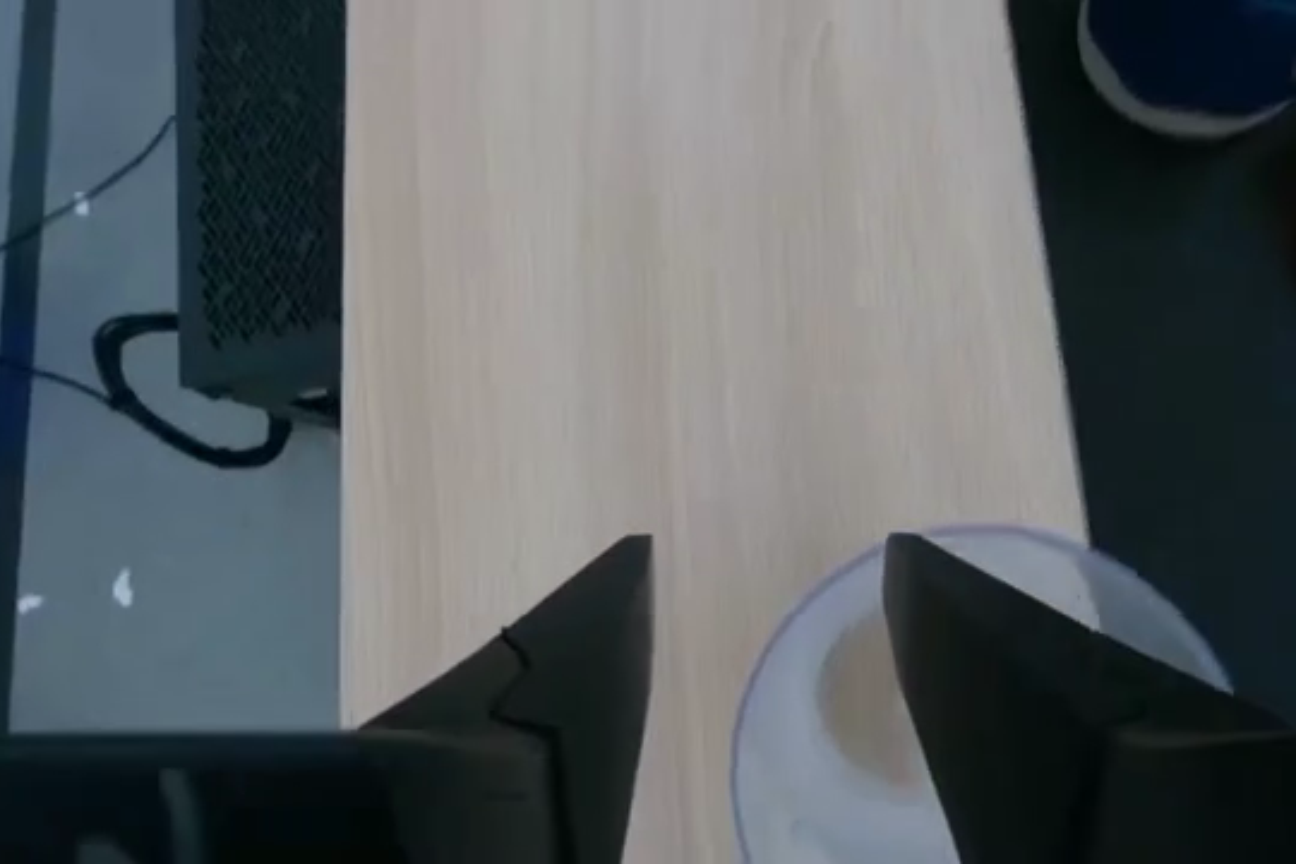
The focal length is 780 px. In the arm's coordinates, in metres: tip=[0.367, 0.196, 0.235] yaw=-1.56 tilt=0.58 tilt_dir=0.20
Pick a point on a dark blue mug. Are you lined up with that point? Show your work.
Dark blue mug: pixel (1201, 63)
Spot straight below the gripper: (789, 591)
Gap right in the image ≈ 0.168 m
Gap up in the image ≈ 0.208 m
Image right, in the arm's axes = (cos(yaw), sin(yaw)) = (cos(-1.56), sin(-1.56)) = (0.011, -1.000)
Image up, in the arm's axes = (-sin(yaw), cos(yaw)) = (1.000, 0.011)
Move = gap right × image right + gap up × image up = 0.168 × (0.011, -1.000) + 0.208 × (1.000, 0.011) = (0.210, -0.166) m
New position = tip + move = (0.367, 0.196) + (0.210, -0.166) = (0.577, 0.030) m
Distance to move = √(0.210² + (-0.166)²) = 0.268 m
Lined up (within 0.02 m)? 0.268 ≥ 0.02, so no
